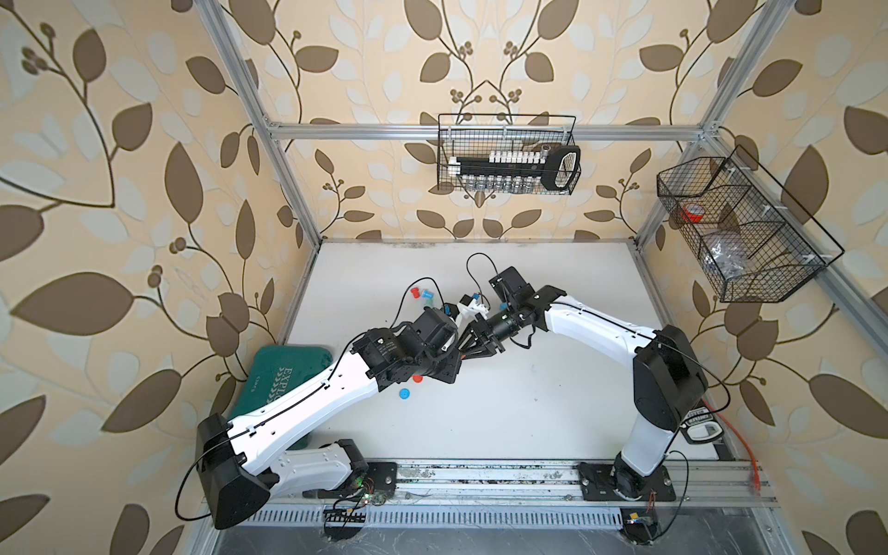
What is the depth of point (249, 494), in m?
0.404
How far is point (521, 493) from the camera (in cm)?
74.7
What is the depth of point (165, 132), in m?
0.639
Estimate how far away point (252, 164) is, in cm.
90.5
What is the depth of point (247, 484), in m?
0.391
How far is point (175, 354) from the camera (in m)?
0.658
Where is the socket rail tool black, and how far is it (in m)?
(555, 166), 0.846 m
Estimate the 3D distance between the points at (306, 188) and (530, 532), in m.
1.105
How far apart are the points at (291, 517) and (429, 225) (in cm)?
88.7
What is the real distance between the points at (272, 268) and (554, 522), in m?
0.968
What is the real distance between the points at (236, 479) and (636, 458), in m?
0.634
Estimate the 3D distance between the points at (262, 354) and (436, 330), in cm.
60.6
